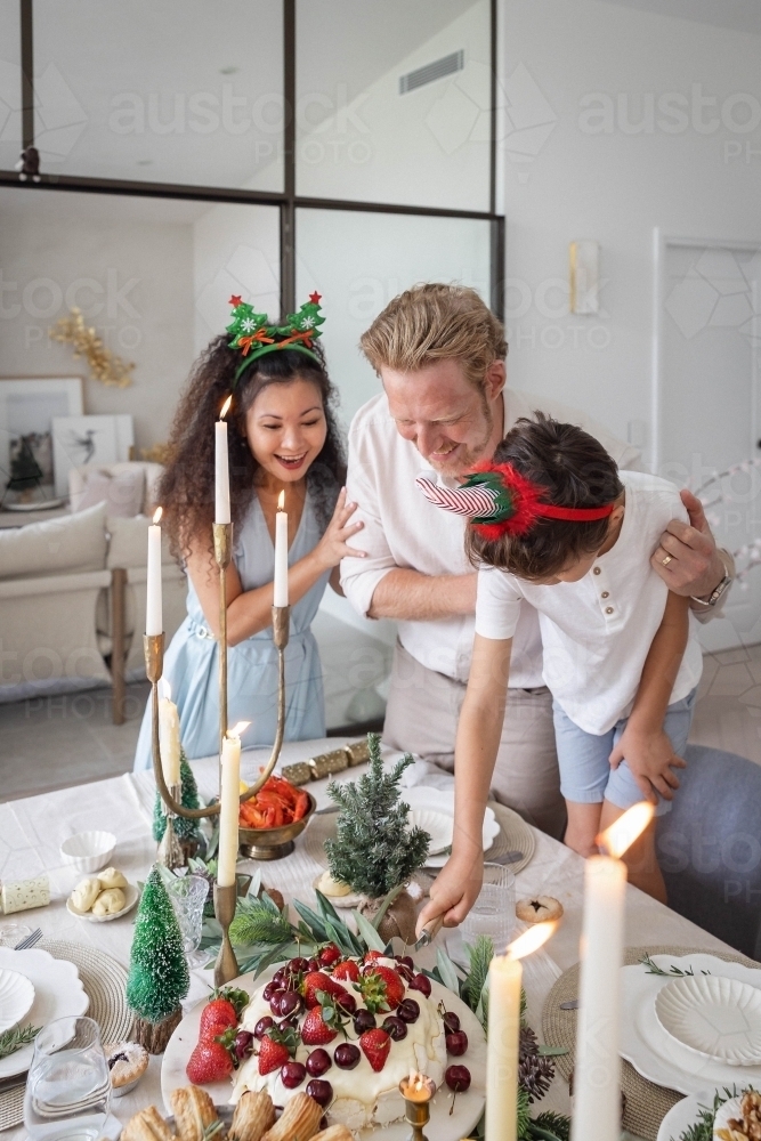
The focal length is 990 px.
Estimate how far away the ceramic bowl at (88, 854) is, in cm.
137.1
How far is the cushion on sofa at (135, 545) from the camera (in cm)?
292.8
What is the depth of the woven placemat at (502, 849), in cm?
143.4
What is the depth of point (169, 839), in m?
1.277
